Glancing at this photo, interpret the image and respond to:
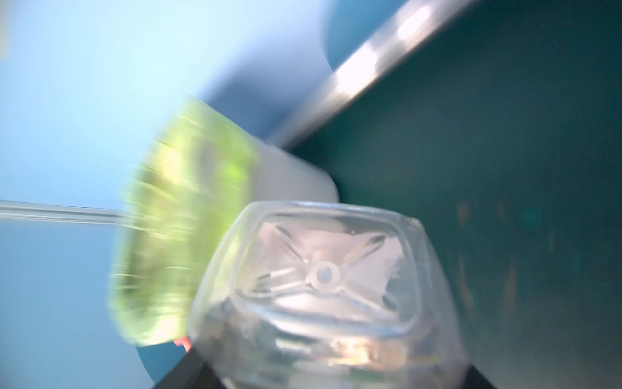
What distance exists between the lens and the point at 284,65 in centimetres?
39.2

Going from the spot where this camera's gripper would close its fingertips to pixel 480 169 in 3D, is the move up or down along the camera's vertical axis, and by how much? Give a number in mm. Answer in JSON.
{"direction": "up", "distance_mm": 62}

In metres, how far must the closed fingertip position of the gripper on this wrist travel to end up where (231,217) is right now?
0.156

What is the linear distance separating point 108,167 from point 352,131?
58.2 centimetres

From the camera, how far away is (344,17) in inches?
13.45

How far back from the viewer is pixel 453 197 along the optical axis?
320 mm

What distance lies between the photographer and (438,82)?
366 millimetres

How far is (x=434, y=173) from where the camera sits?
343 millimetres

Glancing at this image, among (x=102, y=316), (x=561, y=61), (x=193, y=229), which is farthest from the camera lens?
(x=102, y=316)

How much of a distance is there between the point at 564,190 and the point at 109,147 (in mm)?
765

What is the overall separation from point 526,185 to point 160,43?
0.531m

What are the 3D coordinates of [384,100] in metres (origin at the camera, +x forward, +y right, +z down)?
(0.431, 0.140, -0.145)

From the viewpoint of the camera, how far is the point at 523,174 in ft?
0.897

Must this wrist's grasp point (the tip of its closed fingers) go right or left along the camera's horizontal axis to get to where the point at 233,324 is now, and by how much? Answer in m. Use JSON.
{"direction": "left", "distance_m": 0.026}

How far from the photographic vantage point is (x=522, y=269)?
10.19 inches

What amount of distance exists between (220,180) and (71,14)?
0.287 m

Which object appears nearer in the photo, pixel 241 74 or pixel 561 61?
pixel 561 61

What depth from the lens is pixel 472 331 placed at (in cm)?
27.8

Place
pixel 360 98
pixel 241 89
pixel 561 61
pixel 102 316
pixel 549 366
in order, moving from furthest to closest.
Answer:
1. pixel 102 316
2. pixel 360 98
3. pixel 241 89
4. pixel 561 61
5. pixel 549 366

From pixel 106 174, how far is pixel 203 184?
523 mm

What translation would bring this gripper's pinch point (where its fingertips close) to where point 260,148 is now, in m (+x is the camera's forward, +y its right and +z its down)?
(0.212, -0.073, -0.090)

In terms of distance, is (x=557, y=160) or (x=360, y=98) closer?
(x=557, y=160)

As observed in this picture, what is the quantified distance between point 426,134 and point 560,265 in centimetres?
21.9

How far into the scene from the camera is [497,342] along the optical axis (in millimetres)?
261

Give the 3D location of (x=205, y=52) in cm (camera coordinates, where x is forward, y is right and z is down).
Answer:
(34.7, -17.2, -18.7)

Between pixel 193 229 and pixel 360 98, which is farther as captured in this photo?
pixel 360 98

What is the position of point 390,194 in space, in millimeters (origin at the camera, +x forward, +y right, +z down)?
(385, 136, 26)
